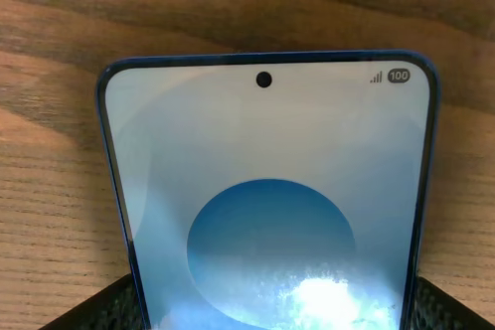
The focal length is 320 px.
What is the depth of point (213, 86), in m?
0.074
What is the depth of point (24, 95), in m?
0.080
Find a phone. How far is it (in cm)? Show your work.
Location: (269, 144)
Endpoints: (118, 204), (423, 204)
Span in pixels = 423 - 118 = 305 px
True span: about 8.0 cm
Distance = focal length * true span / span in pixels = 320 * 8.0 / 305 = 8.4 cm
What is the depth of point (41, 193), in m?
0.089
